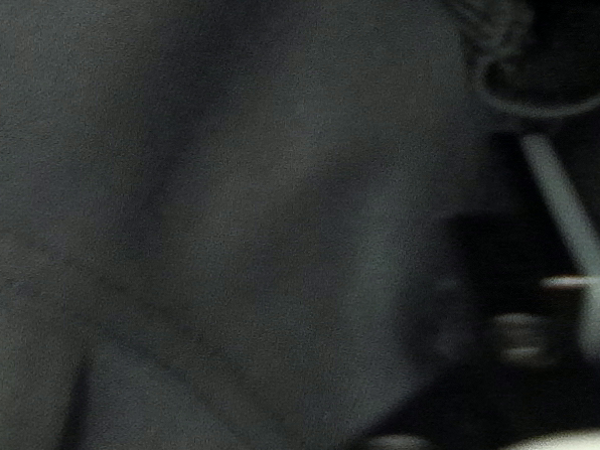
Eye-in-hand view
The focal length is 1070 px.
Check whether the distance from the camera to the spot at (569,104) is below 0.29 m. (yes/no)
Yes
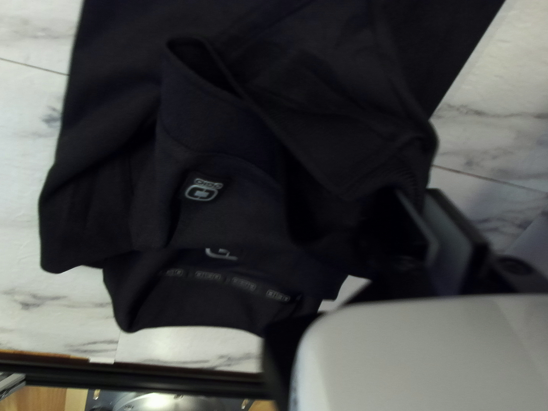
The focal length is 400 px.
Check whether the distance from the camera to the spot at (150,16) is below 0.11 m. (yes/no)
No
